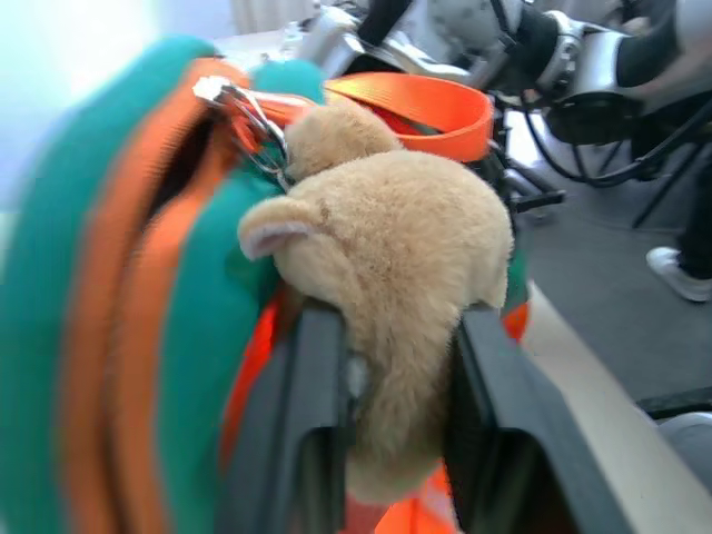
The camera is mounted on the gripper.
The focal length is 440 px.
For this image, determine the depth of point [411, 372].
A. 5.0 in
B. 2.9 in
B.
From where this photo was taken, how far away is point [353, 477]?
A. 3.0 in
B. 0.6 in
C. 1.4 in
A.
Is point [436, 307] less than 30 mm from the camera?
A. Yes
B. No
B.
